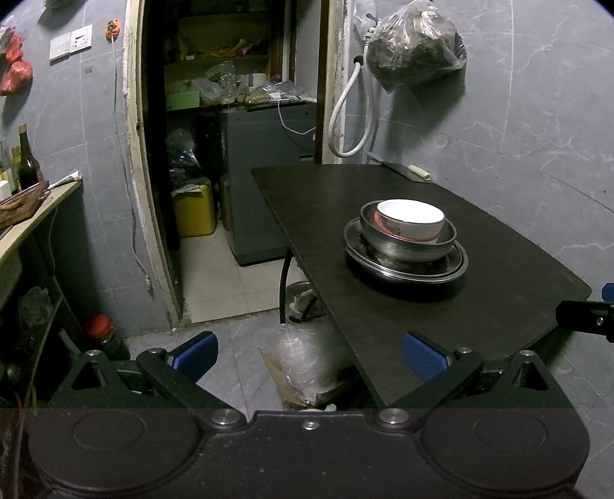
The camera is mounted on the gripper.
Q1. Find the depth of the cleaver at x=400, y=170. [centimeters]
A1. About 79.0 centimeters from the camera.

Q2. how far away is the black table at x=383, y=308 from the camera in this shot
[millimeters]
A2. Depth: 301 millimeters.

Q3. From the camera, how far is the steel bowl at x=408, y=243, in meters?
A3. Close to 0.303 meters.

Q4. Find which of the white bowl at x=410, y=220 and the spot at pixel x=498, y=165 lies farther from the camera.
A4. Probably the spot at pixel x=498, y=165.

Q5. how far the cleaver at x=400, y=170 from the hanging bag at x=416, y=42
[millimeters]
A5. ~384 millimeters

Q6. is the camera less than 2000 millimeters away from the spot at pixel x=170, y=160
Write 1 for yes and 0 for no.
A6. 1

